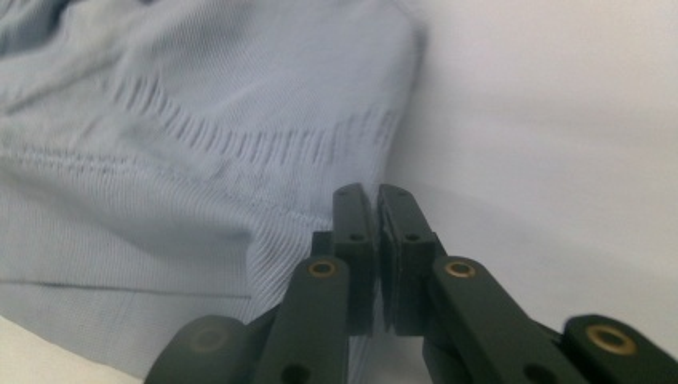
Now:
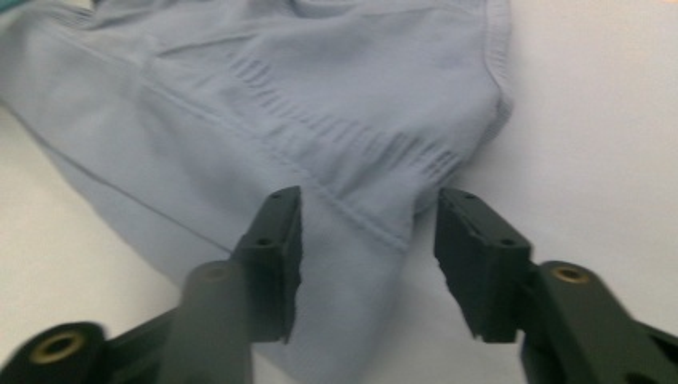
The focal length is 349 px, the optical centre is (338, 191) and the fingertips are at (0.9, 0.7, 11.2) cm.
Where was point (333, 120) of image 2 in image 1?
[269, 138]
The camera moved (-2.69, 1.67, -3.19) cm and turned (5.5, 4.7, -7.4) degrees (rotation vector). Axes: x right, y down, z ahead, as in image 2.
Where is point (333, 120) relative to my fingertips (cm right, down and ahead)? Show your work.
Match in image 1: (269, 138)
Lens distortion: small
Without the rotation = (269, 138) rotated by (-5.5, -4.7, 7.4) degrees = (245, 161)
Parallax in x = 245 - 333 = -88 px
Pixels from centre = 245 - 338 = -93 px
Depth = (focal length * move right - pixels from centre * move ahead) / parallax = (349 * (-2.69) - (-93) * (-3.19)) / (-88) = (-938.81 - 296.67) / (-88) = -1235.48 / (-88) = 14.0 cm
Right of the camera = (x - centre x) * depth / focal length = (333 - 338) * 14.0 / 349 = -0.2 cm
Down from the camera = (y - centre y) * depth / focal length = (120 - 191) * 14.0 / 349 = -2.8 cm
From the fingertips = (right, down, depth) - fingertips = (-0.2, -2.8, 14.0) - (0.9, 0.7, 11.2) = (-1.1, -3.5, 2.8) cm
Would the fingertips close on that exact spot? no
